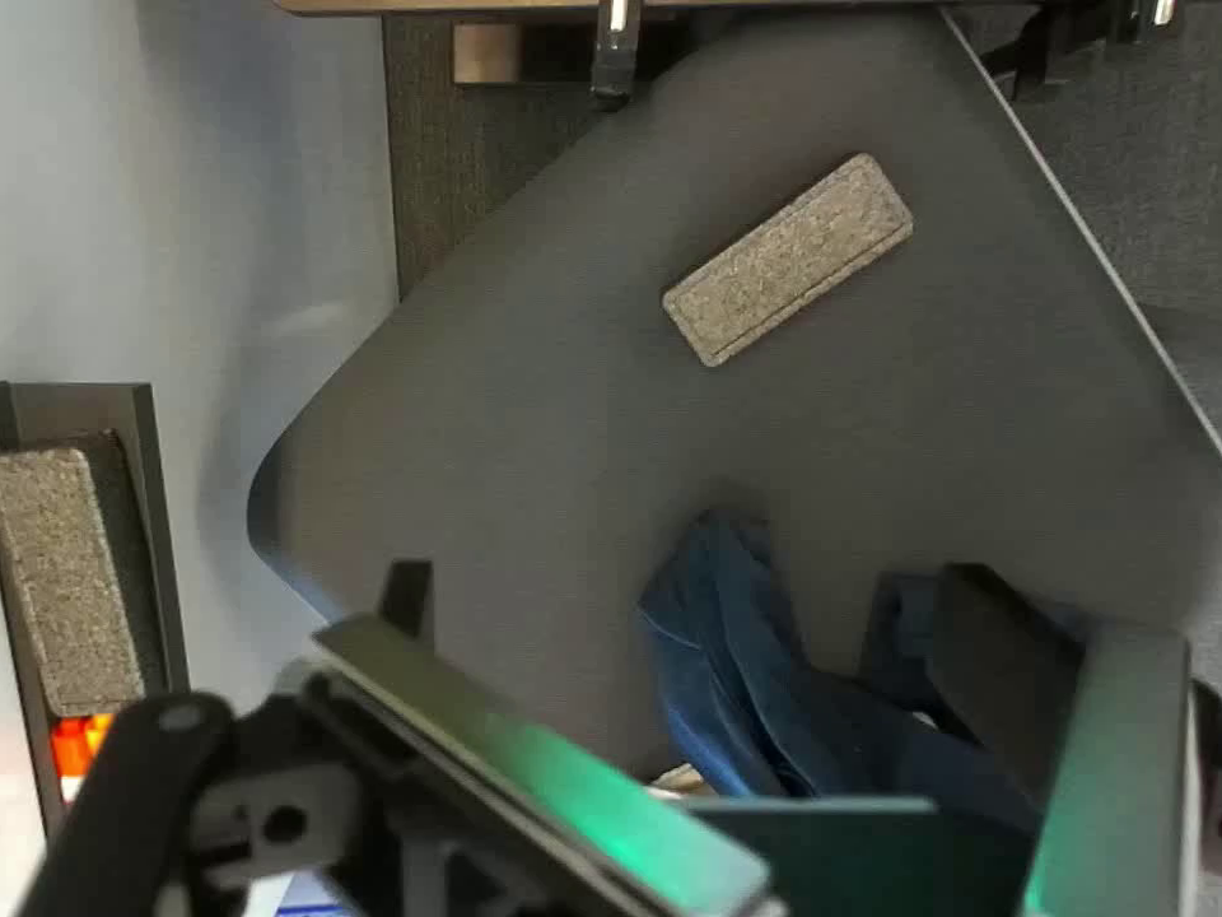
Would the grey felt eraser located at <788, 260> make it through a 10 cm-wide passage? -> yep
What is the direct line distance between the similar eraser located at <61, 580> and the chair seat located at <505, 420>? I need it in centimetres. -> around 25.2 cm
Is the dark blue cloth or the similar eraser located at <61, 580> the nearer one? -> the similar eraser
